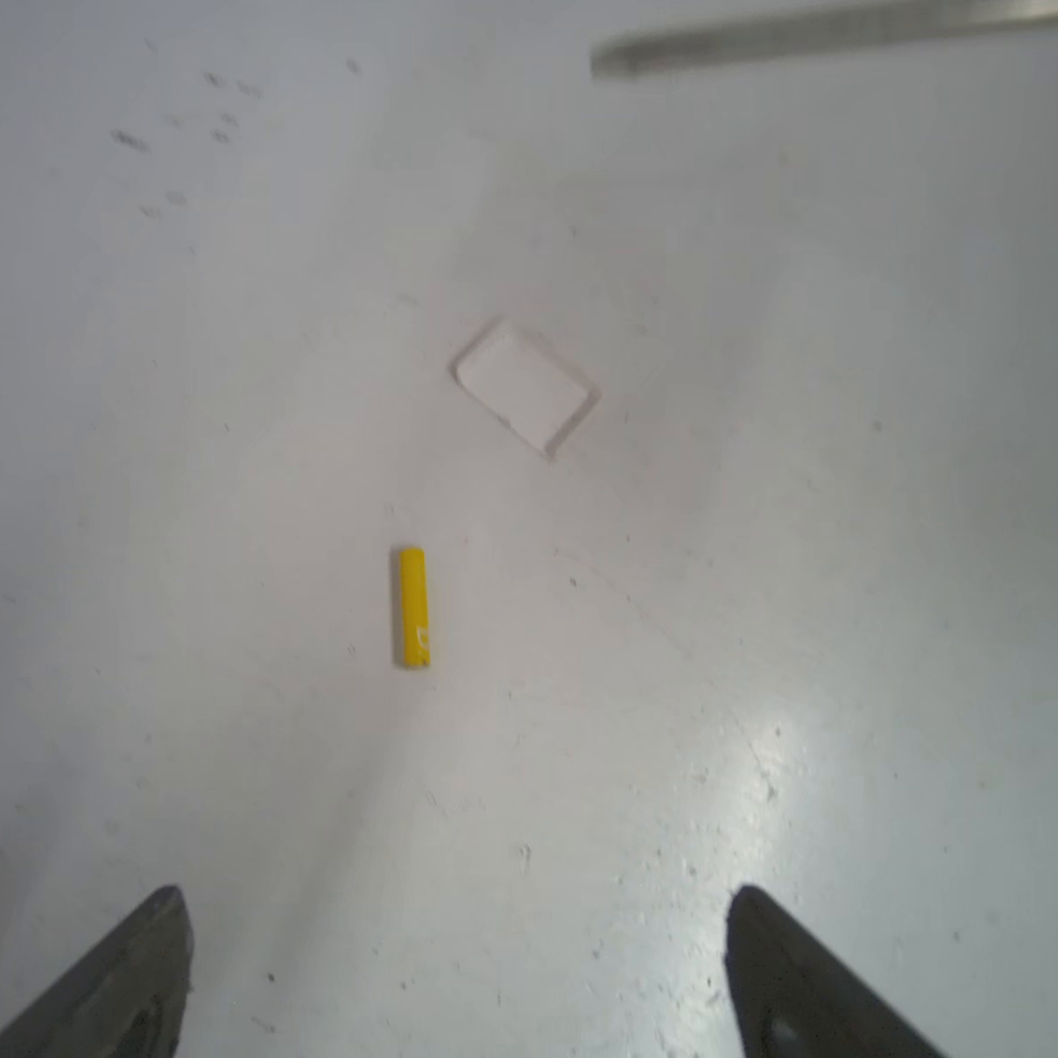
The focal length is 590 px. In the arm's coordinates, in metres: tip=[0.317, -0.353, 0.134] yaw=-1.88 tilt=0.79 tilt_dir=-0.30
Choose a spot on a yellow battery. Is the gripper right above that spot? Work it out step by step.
Yellow battery: pixel (415, 614)
Where the gripper would land: (443, 850)
Error right in the picture ≈ -0.010 m
Error up in the picture ≈ 0.077 m
Picture right, in the arm's axes = (cos(yaw), sin(yaw)) = (cos(-1.88), sin(-1.88)) = (-0.304, -0.953)
Picture up, in the arm's axes = (-sin(yaw), cos(yaw)) = (0.953, -0.304)
Move = error right × picture right + error up × picture up = -0.010 × (-0.304, -0.953) + 0.077 × (0.953, -0.304) = (0.076, -0.014) m
Target = tip + move = (0.317, -0.353) + (0.076, -0.014) = (0.393, -0.367) m
Length of the move = √(0.076² + (-0.014)²) = 0.077 m
Lined up (within 0.02 m)? 0.077 ≥ 0.02, so no
